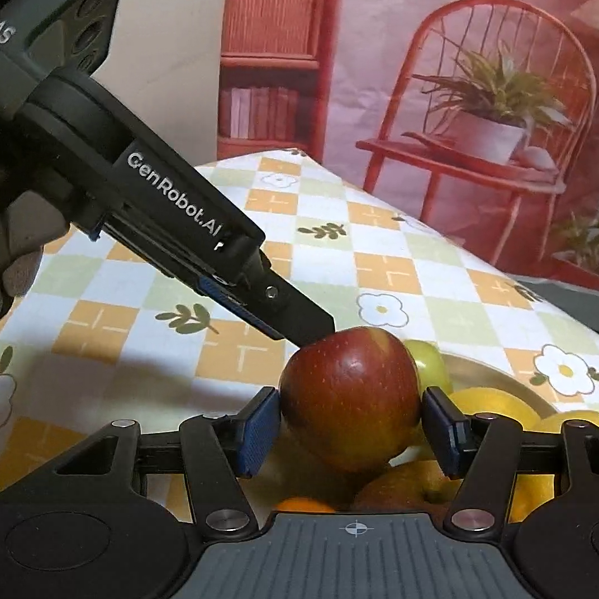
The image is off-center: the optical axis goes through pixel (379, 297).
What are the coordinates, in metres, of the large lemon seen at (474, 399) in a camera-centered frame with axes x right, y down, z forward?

(0.060, 0.048, 0.192)

